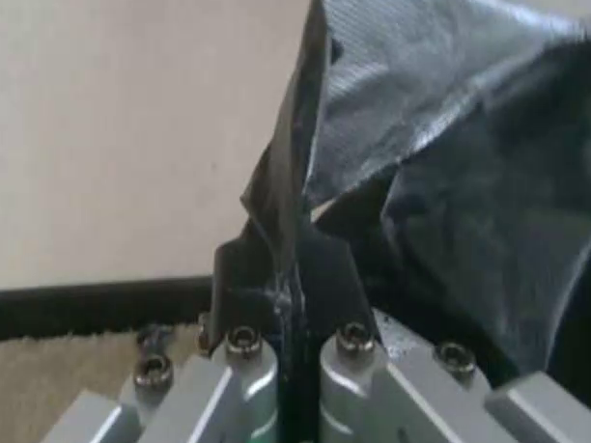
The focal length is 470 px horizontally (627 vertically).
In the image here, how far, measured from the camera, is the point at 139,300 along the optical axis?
1.691ft

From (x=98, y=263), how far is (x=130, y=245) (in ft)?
0.127

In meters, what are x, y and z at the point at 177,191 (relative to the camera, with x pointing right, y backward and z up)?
(-0.123, -0.475, 0.023)

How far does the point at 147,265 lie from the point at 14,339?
0.520ft

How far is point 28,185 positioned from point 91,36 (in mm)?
133

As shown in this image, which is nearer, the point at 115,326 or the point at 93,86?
the point at 93,86

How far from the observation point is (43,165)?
0.420 m

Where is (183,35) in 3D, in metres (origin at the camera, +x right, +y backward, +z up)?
(-0.099, -0.404, 0.125)

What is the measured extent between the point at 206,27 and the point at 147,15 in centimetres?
5.2

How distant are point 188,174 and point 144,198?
1.96 inches

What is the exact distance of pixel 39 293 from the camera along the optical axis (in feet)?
1.567

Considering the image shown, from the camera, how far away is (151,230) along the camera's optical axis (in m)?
0.487

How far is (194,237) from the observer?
1.664 feet

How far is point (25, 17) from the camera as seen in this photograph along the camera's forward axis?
357 mm

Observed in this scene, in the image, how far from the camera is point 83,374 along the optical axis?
1.579 ft

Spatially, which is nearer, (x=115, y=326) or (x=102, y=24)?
(x=102, y=24)

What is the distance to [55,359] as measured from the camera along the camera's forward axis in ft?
1.588

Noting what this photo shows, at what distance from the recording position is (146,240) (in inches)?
19.33

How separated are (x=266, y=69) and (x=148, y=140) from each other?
12.5 cm

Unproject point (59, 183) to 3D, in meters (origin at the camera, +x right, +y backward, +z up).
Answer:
(-0.230, -0.433, 0.027)
